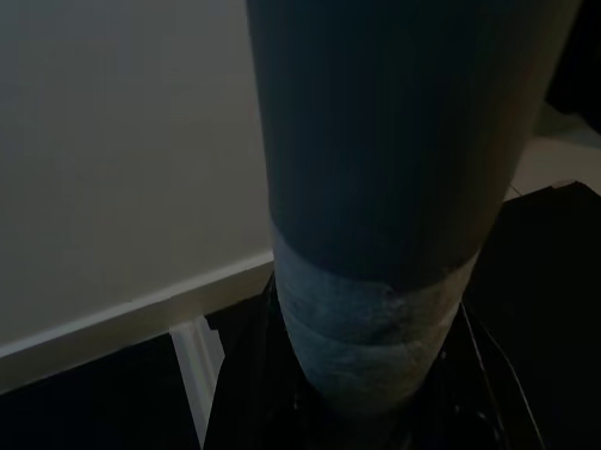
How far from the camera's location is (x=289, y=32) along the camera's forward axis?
0.208ft

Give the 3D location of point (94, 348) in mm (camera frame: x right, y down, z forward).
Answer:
(-340, 204, 829)

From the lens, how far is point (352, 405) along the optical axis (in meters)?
0.07

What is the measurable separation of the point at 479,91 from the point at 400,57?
0.039ft

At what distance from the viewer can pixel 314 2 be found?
60 mm

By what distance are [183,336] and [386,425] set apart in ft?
2.76

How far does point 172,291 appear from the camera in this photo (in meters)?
0.82

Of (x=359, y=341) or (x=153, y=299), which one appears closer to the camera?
(x=359, y=341)

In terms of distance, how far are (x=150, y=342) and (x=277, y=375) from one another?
862 millimetres

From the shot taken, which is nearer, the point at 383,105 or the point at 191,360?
the point at 383,105

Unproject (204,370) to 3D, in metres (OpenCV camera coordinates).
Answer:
(-0.160, 0.244, 0.831)

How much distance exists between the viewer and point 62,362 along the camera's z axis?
0.82 meters

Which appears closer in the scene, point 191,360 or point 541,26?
point 541,26

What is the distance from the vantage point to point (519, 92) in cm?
6.5

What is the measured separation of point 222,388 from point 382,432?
28 millimetres

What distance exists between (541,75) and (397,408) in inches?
2.08

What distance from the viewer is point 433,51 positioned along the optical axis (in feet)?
0.19

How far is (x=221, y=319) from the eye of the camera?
885 millimetres

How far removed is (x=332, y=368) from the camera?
66 mm

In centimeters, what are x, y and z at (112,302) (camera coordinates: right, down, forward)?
(-29.7, 12.3, 79.0)
